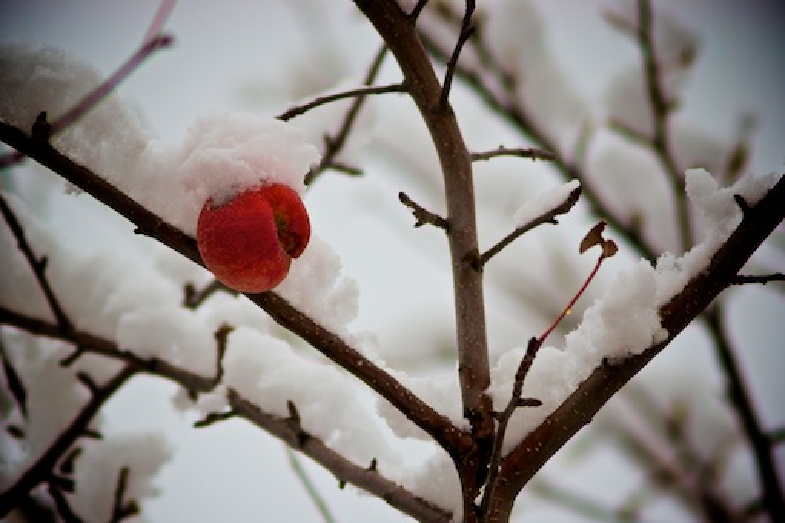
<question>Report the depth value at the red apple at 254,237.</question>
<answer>372 millimetres</answer>
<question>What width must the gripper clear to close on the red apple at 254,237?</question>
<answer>65 millimetres</answer>
